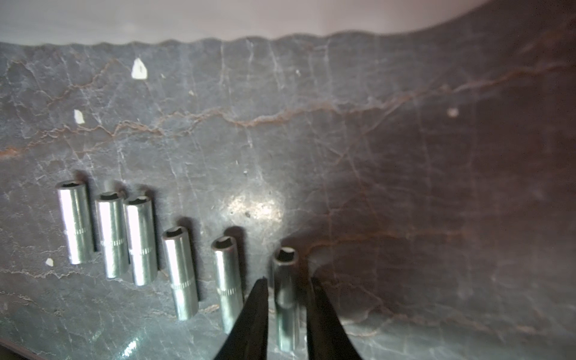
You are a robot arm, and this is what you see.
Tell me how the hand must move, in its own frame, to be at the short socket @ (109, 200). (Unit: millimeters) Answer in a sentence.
The TCP reaches the short socket @ (109, 200) after a tool-frame translation of 91 millimeters to the left, 32 millimeters up and 24 millimeters forward.
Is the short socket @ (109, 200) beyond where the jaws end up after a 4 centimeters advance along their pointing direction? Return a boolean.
false
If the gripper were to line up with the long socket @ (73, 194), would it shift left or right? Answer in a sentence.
Measured against the claw, the long socket @ (73, 194) lies left.
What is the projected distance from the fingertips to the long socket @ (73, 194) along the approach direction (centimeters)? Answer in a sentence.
Looking down the gripper's axis, the fingertips are behind the long socket @ (73, 194) by 3.2 centimeters.
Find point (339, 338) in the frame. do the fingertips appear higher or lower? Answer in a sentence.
The fingertips are higher in the frame.
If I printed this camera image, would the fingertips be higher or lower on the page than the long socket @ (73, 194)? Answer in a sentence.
In the camera image, the fingertips appear lower than the long socket @ (73, 194).
